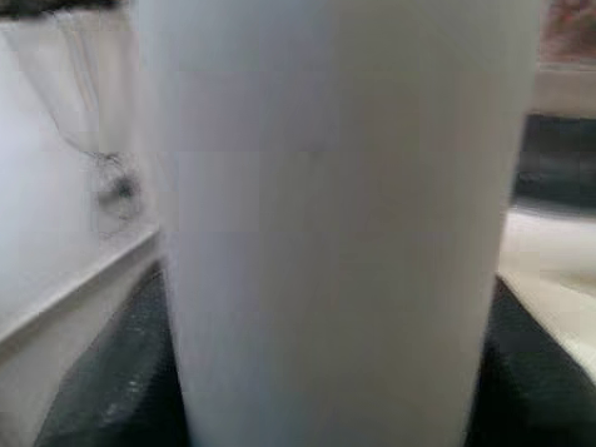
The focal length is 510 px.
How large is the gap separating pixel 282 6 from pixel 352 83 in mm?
10

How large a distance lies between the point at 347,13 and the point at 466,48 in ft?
0.043

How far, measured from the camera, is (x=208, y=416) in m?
0.060

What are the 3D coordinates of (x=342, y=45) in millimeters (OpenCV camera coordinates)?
(4, -18, 50)

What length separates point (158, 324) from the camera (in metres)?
0.063

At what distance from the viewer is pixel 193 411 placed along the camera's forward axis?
0.061 meters

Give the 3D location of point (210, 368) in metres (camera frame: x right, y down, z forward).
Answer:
(-0.010, 0.016, 0.057)

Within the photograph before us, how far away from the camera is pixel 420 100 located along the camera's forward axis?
0.174ft

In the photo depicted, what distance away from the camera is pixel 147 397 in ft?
0.180

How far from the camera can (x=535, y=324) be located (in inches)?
2.74

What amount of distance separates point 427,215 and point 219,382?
3.0 cm

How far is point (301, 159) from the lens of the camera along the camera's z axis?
0.054 metres

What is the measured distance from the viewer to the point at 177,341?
0.060 meters

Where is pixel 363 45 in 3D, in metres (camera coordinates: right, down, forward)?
(0.006, -0.018, 0.050)

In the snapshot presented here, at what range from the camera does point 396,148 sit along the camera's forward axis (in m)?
0.054
